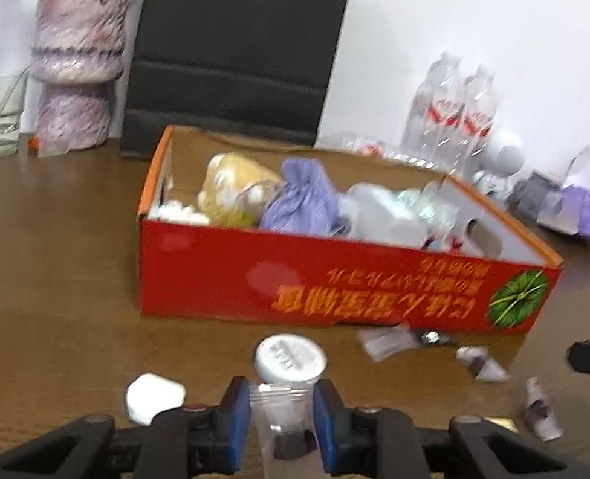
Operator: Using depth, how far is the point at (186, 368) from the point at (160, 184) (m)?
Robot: 0.161 metres.
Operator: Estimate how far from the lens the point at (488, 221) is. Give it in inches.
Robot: 17.5 inches.
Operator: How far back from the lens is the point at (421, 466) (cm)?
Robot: 7.3 centimetres.
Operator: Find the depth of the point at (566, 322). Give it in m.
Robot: 0.406 metres.
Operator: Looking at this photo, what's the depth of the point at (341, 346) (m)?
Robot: 0.297 metres.
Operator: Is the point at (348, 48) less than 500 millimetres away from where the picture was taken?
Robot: No.
